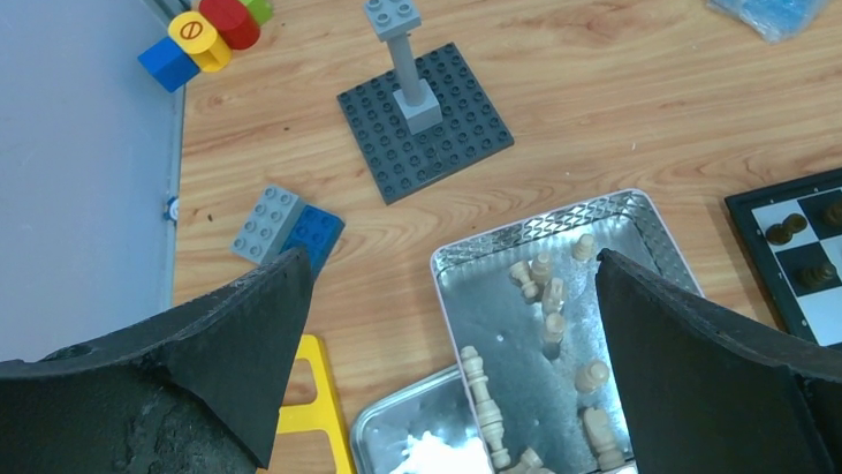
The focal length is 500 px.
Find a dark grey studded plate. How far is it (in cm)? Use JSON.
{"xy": [410, 159], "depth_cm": 44.7}
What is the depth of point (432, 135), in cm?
45.6
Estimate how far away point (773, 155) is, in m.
0.424
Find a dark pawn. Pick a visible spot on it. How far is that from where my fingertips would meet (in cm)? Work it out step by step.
Where the fingertips would meet: at (453, 260), depth: about 14.9 cm
Dark pawn: at (780, 234), depth: about 36.3 cm
Ahead = object depth - fingertip depth = 36.3 - 14.9 = 21.4 cm
Right of the fingertips: about 23.8 cm
Down from the fingertips: about 0.7 cm
Straight-line distance = sqrt(ahead^2 + right^2 + down^2) = sqrt(21.4^2 + 23.8^2 + 0.7^2) = 32.0 cm
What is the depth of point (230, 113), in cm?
50.3
